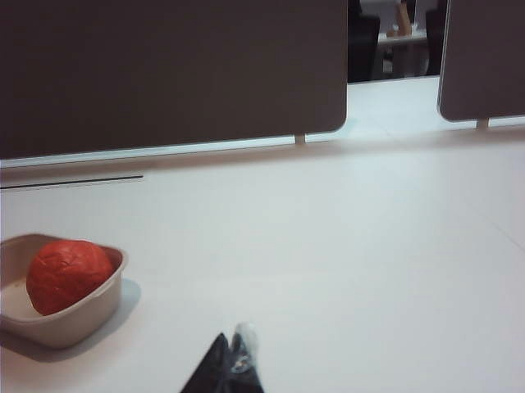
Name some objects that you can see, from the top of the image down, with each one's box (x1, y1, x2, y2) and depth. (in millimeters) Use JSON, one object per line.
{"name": "beige bowl", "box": [0, 234, 126, 348], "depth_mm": 319}
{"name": "red ball", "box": [26, 240, 114, 315], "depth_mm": 336}

